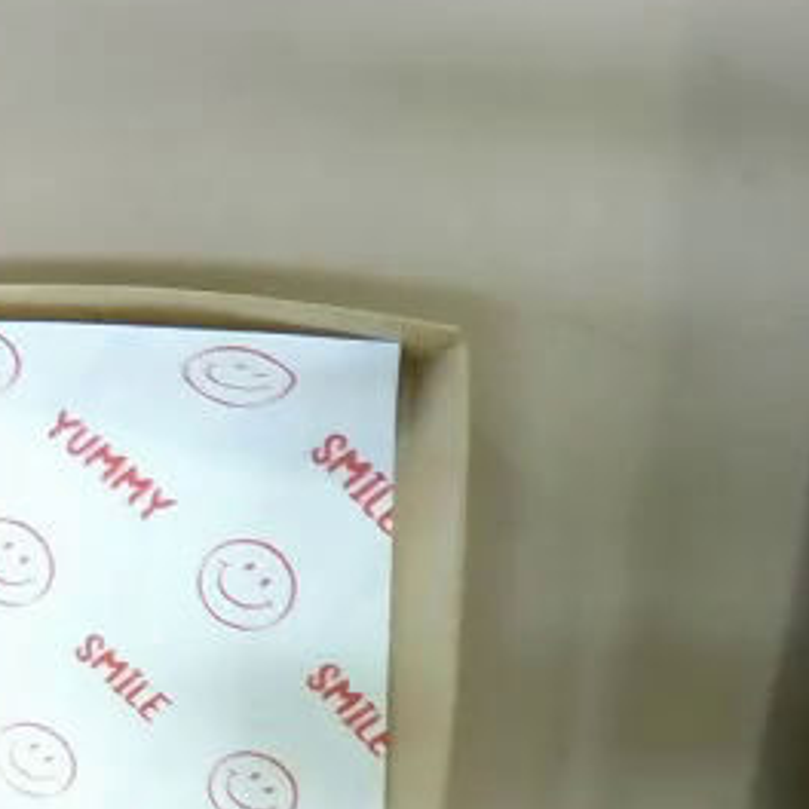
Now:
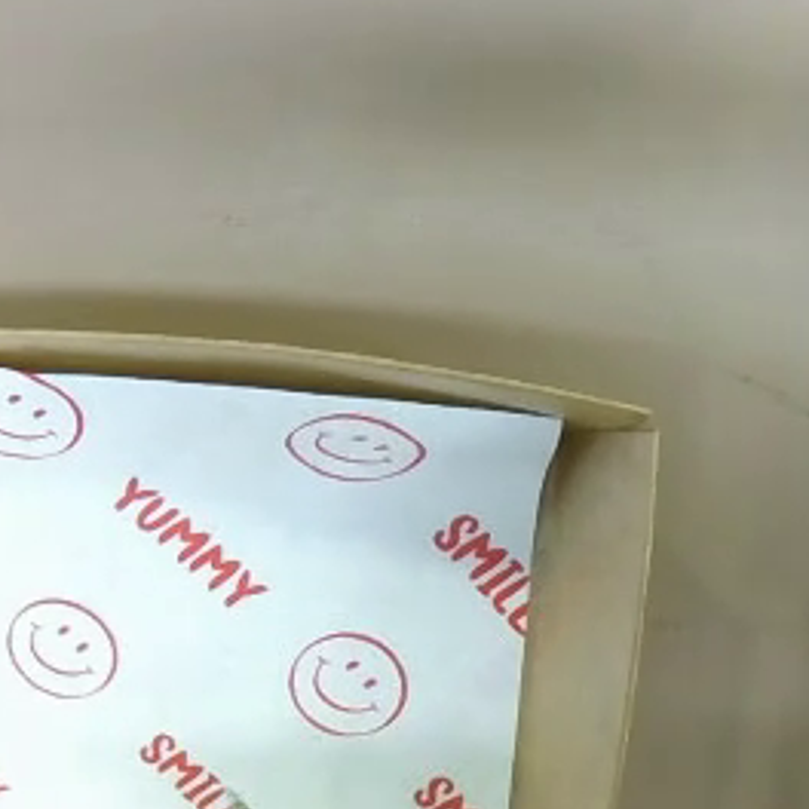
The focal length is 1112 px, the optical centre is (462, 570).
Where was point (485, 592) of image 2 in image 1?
[356, 500]
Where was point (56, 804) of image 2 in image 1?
[5, 703]
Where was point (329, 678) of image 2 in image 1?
[231, 579]
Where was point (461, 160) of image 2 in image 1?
[322, 145]
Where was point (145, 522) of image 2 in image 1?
[73, 448]
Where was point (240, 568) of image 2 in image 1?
[153, 485]
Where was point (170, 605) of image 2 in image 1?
[96, 519]
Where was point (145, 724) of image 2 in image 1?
[79, 626]
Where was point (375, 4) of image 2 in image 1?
[251, 22]
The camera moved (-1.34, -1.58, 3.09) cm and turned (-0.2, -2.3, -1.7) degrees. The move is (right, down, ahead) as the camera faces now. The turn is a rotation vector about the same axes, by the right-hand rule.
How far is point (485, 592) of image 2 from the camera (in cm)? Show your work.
Same point in image 1: (356, 500)
Lens distortion: small
Without the rotation = (356, 500) rotated by (0.2, 2.3, 1.7) degrees = (403, 494)
Shift in y = 494 - 592 = -98 px
Pixels from centre = 494 - 570 = -76 px
Depth = (focal length × move down - pixels from centre × move ahead) / shift = (1112 × (-1.58) - (-76) × 3.09) / (-98) = (-1756.96 - (-234.84)) / (-98) = -1522.12 / (-98) = 15.5 cm
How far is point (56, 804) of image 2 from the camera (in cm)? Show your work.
Same point in image 1: (5, 703)
Lens distortion: too large to triangulate
Depth by eye ≈ 16.7 cm
